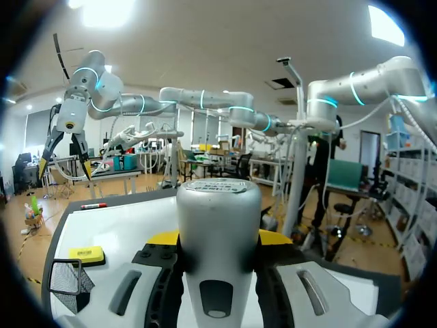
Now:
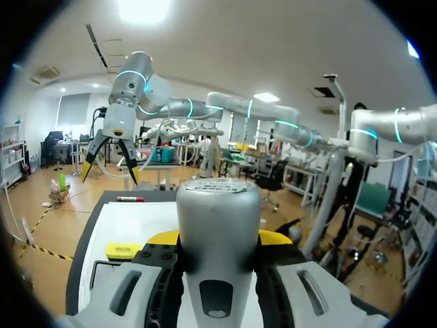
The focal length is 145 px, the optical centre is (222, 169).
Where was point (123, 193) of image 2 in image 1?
[86, 202]
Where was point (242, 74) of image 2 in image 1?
[199, 74]
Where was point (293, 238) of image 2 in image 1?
[268, 227]
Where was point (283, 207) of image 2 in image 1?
hidden
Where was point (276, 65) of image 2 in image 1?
[233, 61]
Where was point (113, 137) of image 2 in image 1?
[66, 131]
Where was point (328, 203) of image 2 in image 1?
[297, 186]
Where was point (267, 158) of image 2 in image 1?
[231, 156]
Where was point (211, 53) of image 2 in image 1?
[168, 56]
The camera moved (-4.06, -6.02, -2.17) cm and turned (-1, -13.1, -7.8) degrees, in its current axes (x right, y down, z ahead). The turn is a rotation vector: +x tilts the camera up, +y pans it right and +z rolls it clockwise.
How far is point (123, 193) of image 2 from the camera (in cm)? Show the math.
Match in image 1: (86, 202)
Lens distortion: too large to triangulate
Depth: about 64.3 cm
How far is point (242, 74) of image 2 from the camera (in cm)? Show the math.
Match in image 1: (199, 74)
Lens distortion: too large to triangulate
Depth: about 270.0 cm
